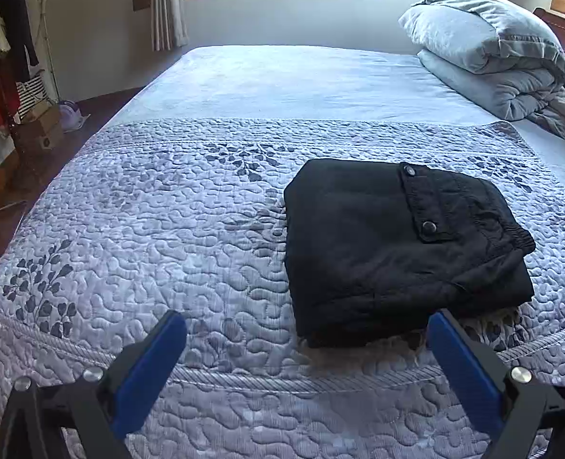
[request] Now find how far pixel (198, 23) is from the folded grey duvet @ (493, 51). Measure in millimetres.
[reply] 1836 millimetres.
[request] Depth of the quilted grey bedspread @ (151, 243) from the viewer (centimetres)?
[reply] 41 centimetres.
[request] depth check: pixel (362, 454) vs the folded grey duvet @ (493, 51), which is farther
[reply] The folded grey duvet @ (493, 51).
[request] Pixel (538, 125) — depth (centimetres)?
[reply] 78 centimetres.
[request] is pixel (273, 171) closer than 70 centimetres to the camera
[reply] Yes.
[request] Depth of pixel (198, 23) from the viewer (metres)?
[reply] 1.65 metres.
